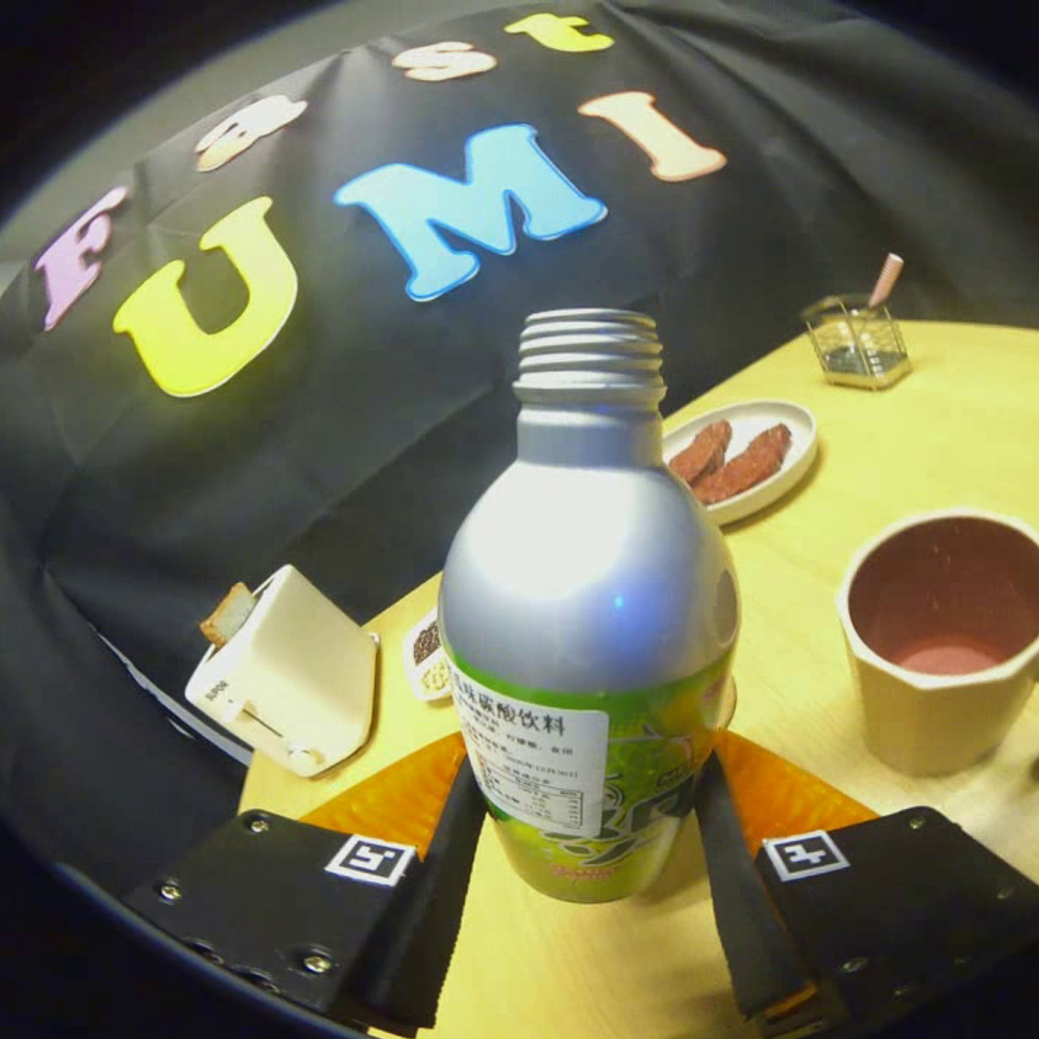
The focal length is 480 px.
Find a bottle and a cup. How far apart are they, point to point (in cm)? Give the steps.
Bottle: pixel (586, 577), depth ≈ 7.6 cm
Cup: pixel (930, 621), depth ≈ 17.5 cm
Gap across the image ≈ 15.9 cm
Depth gap = 17.5 - 7.6 = 9.9 cm
Straight-line distance = sqrt(gap across the image^2 + depth gap^2) = sqrt(15.9^2 + 9.9^2) = 18.7 cm
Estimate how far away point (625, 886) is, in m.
0.12
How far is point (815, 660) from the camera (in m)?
0.24
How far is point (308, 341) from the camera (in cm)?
48.2
